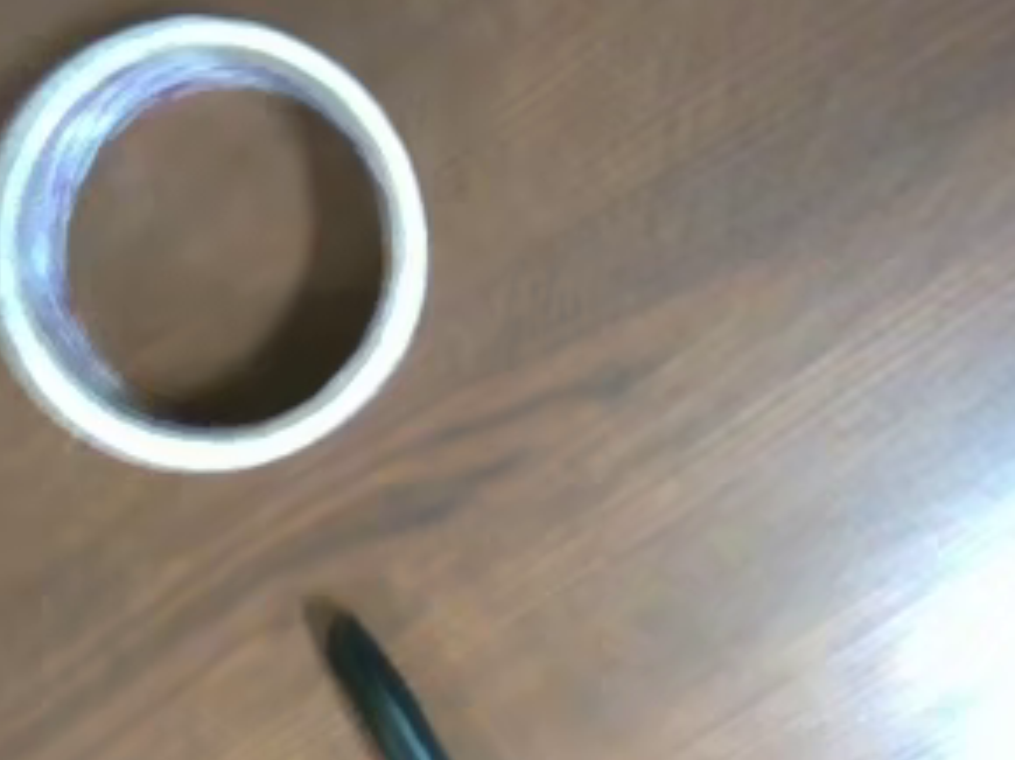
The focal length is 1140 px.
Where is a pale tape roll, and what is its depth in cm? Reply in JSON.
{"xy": [173, 57], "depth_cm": 23.6}
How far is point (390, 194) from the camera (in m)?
0.24
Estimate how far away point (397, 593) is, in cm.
25.8
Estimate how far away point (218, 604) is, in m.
0.26
